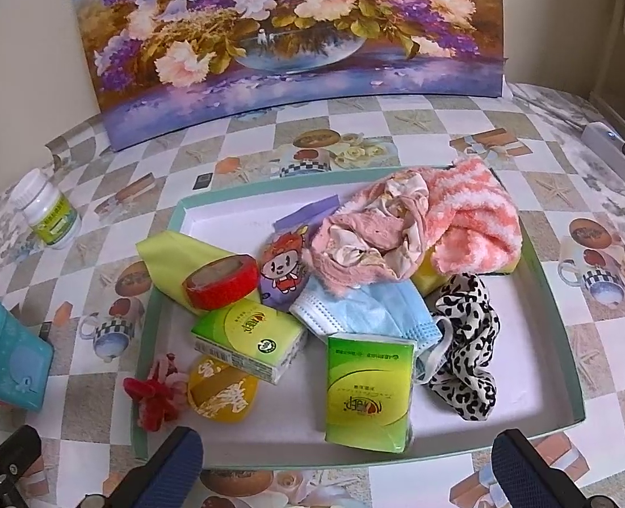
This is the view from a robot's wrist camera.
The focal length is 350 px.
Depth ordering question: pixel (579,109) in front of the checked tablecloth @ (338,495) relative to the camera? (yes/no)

no

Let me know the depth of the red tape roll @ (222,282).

22.4cm

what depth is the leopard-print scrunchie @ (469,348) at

16.4cm

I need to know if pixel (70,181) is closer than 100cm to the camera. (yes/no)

yes

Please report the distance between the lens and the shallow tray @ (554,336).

19.4cm

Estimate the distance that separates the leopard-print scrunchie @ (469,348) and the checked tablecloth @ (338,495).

11.9cm

